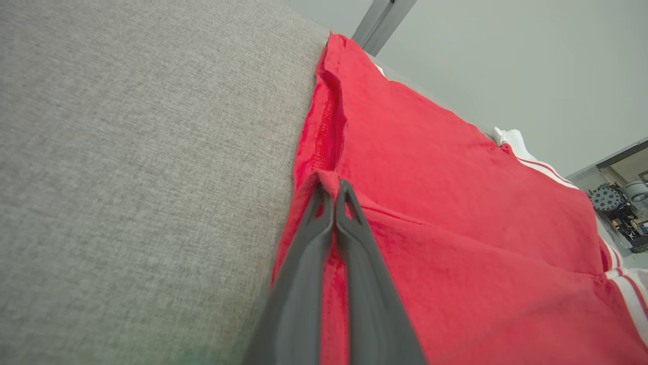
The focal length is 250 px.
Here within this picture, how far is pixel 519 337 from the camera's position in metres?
0.16

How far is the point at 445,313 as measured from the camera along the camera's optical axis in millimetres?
135

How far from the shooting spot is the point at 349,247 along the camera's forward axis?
0.07m

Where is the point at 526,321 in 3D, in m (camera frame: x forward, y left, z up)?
(0.168, -0.144, -0.104)

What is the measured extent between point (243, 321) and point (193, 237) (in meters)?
0.04

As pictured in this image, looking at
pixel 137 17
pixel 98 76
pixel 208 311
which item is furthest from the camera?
pixel 137 17

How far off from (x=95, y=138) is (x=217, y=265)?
0.07 meters

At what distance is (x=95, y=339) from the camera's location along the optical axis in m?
0.07

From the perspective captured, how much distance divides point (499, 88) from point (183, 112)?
790 millimetres

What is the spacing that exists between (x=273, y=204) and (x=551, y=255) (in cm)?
27.9

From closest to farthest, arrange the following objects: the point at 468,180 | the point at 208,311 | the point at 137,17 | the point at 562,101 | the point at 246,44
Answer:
the point at 208,311
the point at 137,17
the point at 246,44
the point at 468,180
the point at 562,101

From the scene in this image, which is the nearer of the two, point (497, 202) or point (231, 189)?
point (231, 189)

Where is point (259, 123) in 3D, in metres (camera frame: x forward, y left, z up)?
(0.144, 0.037, 0.030)

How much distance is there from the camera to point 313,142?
152 mm

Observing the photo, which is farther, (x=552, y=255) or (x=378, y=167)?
(x=552, y=255)

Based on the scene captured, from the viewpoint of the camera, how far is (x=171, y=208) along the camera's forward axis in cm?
10.0

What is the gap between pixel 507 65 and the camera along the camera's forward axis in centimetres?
60.2

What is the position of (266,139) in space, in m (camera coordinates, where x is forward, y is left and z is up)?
(0.141, 0.033, 0.020)

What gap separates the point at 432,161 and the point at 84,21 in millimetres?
253

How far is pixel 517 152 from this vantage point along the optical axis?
13.43 inches

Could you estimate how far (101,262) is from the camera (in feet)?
0.27

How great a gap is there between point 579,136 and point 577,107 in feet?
0.50

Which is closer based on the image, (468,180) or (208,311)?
(208,311)
